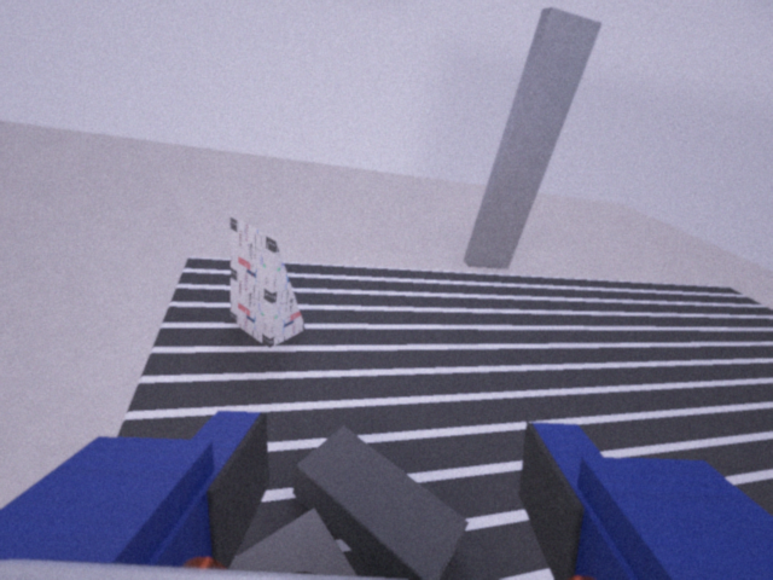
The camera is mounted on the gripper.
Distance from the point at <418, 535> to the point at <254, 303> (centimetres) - 24 cm
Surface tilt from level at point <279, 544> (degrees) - 0°
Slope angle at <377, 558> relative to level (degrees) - 90°
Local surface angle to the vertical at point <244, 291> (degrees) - 0°
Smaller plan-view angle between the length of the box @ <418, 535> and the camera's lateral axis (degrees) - 36°
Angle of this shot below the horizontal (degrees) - 29°
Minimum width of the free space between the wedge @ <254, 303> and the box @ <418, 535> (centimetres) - 13 cm
